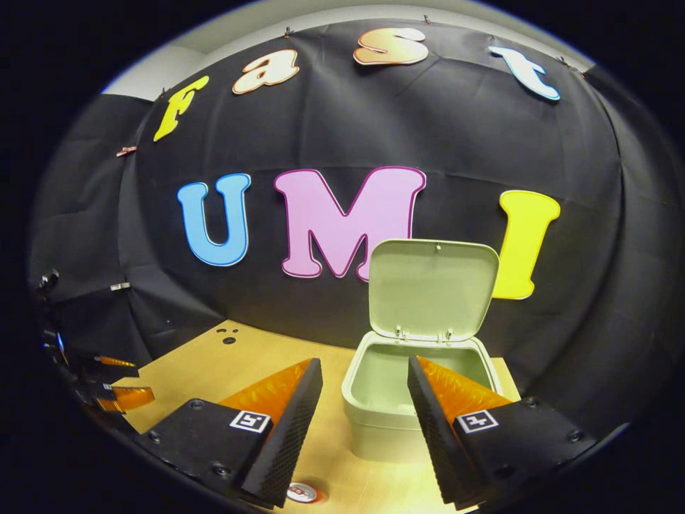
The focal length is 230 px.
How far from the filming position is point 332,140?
17.62 inches

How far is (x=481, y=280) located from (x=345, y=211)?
12.55 inches

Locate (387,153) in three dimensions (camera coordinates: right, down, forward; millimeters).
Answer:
(88, -245, 426)

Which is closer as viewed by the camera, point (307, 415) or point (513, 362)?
point (307, 415)

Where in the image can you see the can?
[302,492]

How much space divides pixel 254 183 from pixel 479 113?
1.848ft

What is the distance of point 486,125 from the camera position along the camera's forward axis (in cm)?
33.7

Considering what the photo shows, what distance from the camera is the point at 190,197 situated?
0.58m

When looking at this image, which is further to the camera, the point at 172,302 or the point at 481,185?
the point at 172,302

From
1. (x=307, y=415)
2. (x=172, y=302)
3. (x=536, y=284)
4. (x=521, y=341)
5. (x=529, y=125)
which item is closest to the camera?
(x=307, y=415)

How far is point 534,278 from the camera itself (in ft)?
1.32

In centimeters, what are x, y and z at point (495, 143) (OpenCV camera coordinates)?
(31.1, -27.9, 34.5)

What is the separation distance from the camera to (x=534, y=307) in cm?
42.4

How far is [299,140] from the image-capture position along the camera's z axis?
1.526 ft

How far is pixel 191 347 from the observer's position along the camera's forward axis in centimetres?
65.3

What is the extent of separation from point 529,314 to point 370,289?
463 millimetres

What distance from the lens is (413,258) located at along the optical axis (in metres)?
0.30

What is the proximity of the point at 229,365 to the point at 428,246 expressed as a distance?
0.69 metres
